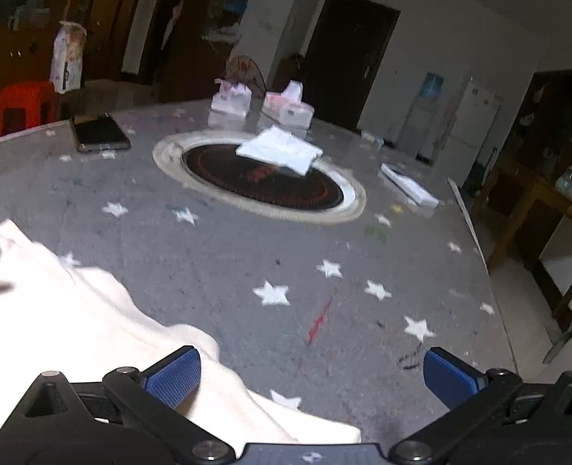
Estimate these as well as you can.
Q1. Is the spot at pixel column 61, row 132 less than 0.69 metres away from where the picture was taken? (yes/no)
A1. Yes

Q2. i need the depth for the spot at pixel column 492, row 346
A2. About 0.27 metres from the camera.

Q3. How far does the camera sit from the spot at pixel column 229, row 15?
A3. The depth is 3.56 metres.

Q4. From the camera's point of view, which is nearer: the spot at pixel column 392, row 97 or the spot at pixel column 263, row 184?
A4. I'd say the spot at pixel column 263, row 184.

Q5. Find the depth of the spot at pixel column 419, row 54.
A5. The spot at pixel column 419, row 54 sits about 4.01 metres away.

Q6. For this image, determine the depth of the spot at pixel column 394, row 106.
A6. Roughly 4.41 metres.

